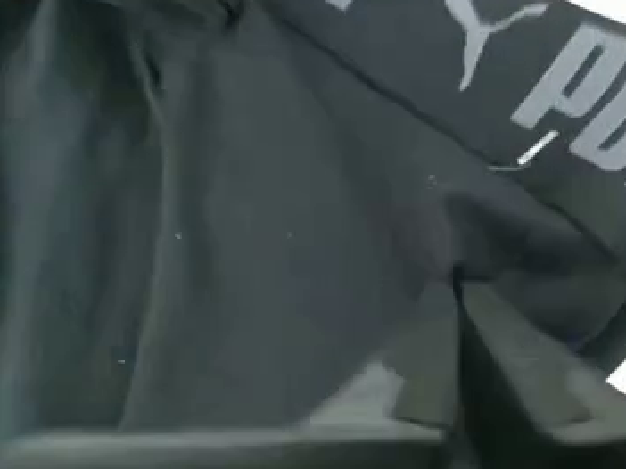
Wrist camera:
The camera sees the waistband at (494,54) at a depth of 12.8 cm.
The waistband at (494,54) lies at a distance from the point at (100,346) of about 12.1 cm.
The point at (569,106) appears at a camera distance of 12.0 cm.
